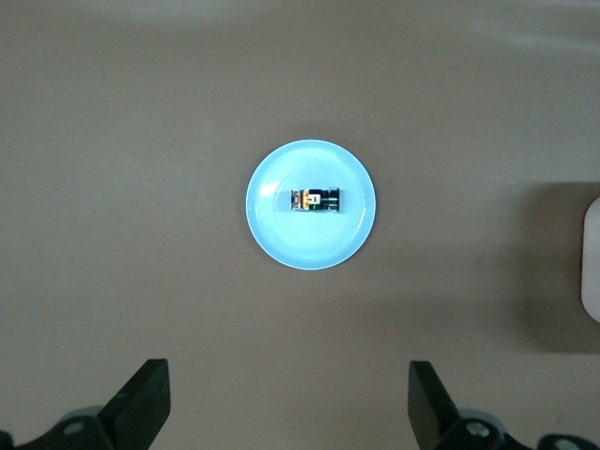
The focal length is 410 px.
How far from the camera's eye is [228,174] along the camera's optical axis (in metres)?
0.602

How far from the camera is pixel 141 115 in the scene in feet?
1.979

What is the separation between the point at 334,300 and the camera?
0.603m

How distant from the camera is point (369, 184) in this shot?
1.907 feet

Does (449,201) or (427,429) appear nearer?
(427,429)

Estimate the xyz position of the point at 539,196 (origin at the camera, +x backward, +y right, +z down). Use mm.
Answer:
(-590, 357, -43)

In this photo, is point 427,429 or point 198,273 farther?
point 198,273

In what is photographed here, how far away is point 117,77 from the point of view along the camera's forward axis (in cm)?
60.3

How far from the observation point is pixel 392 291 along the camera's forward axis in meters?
0.600

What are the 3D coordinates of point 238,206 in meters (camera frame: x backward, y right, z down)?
(-0.603, -0.090, -0.027)

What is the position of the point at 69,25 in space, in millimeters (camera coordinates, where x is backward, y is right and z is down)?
(-603, -334, -290)

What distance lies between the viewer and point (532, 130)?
58.8cm

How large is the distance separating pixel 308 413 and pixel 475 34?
615 mm

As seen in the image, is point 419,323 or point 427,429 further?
point 419,323

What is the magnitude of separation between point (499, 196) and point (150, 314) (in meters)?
0.547

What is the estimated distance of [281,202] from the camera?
59.5 centimetres

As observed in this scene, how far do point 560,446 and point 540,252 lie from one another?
22.94 inches

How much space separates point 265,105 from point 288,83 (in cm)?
4.7

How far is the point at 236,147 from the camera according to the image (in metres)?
0.601

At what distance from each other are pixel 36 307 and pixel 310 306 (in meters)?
0.408

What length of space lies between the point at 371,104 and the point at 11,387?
0.681 metres
